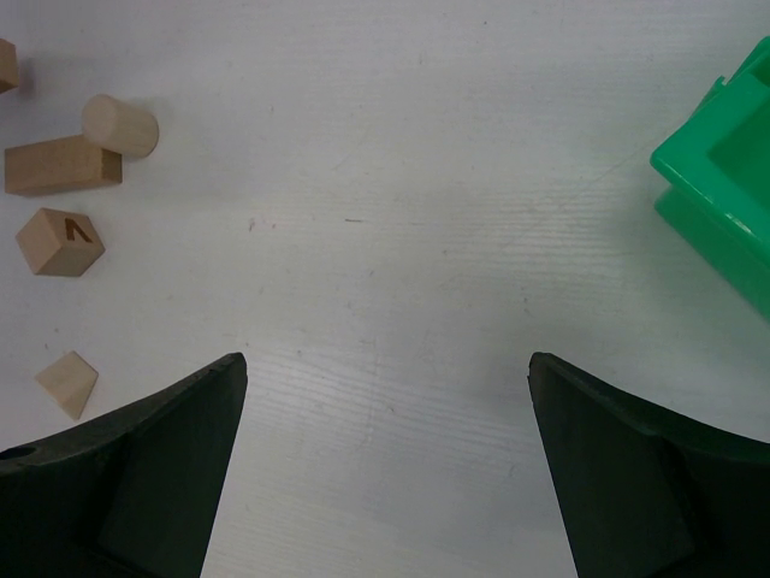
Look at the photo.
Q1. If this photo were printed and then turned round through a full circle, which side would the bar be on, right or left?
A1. Left.

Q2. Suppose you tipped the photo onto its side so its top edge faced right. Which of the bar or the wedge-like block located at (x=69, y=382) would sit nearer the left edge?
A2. The wedge-like block.

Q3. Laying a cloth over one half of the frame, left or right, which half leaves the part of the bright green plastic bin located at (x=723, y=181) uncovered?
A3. Left.

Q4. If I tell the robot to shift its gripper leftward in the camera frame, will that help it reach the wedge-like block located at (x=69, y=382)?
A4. Yes.

